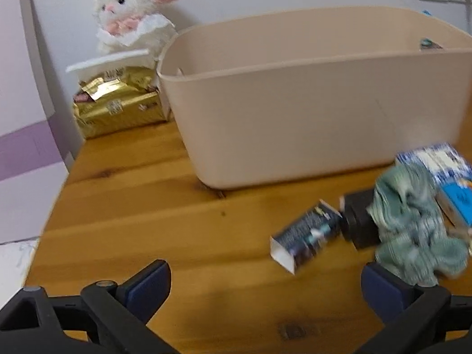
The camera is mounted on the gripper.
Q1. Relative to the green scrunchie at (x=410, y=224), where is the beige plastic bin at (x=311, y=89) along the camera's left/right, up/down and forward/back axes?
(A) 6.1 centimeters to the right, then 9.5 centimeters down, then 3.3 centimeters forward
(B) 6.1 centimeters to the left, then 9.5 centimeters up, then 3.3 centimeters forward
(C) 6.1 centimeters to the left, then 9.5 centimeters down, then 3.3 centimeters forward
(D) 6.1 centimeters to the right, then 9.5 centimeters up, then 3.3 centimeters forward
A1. B

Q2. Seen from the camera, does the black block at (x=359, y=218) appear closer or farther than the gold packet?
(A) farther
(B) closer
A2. B

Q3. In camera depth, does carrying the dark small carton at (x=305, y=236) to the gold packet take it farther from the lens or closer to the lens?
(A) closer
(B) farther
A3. B

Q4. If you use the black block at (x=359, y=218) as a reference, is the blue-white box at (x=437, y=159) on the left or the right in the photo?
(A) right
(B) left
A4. A

